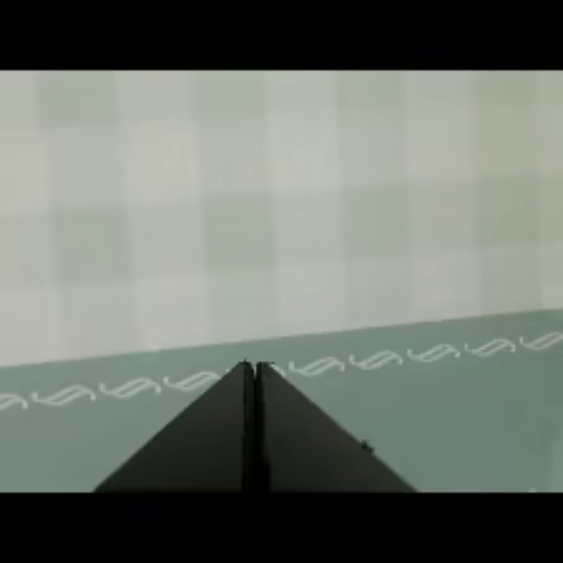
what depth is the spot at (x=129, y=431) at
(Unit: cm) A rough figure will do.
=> 33
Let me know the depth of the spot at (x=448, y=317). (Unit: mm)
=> 352
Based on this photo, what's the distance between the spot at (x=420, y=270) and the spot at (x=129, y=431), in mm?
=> 187
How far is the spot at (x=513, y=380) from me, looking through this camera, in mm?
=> 361
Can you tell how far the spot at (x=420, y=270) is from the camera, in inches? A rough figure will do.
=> 14
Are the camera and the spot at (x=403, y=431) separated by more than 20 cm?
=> Yes
